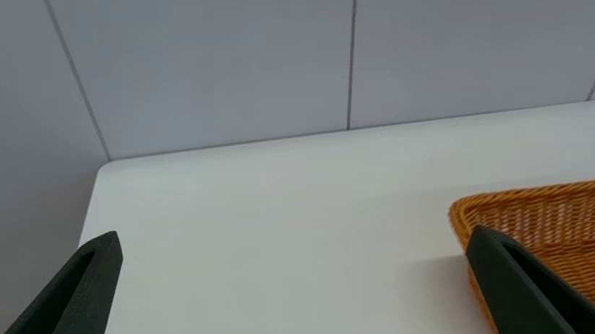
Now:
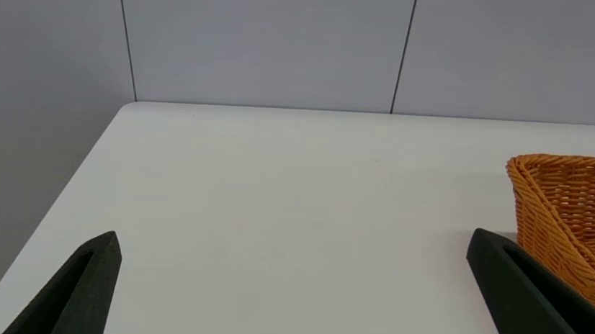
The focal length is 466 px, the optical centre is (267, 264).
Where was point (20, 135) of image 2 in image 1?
[8, 206]
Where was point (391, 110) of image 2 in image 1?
[348, 126]
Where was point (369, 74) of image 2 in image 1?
[321, 101]
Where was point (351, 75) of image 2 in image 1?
[305, 105]
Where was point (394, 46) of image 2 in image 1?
[340, 74]
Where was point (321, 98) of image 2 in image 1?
[280, 129]
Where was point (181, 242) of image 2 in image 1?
[182, 322]
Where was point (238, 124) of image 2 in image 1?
[208, 174]
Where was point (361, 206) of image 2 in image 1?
[330, 250]
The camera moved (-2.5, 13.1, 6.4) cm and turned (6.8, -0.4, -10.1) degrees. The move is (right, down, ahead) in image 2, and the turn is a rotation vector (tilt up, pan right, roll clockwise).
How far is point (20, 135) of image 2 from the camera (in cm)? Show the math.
Match in image 1: (8, 206)
Lens distortion: small
Corrected for the turn = (8, 206) rotated by (-6.8, 0.4, 10.1) degrees = (25, 218)
Shift in y = 218 - 135 = 83 px
Pixels from centre = 218 - 264 = -46 px
Depth = (focal length * move down - pixels from centre * move ahead) / shift = (466 * 13.1 - (-46) * 6.4) / 83 = (6104.6 - (-294.4)) / 83 = 6399 / 83 = 77.1 cm
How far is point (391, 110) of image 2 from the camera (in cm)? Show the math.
Match in image 1: (348, 126)
Lens distortion: small
Corrected for the turn = (348, 126) rotated by (-6.8, 0.4, 10.1) degrees = (367, 200)
Shift in y = 200 - 110 = 90 px
Pixels from centre = 200 - 264 = -64 px
Depth = (focal length * move down - pixels from centre * move ahead) / shift = (466 * 13.1 - (-64) * 6.4) / 90 = (6104.6 - (-409.6)) / 90 = 6514.2 / 90 = 72.4 cm
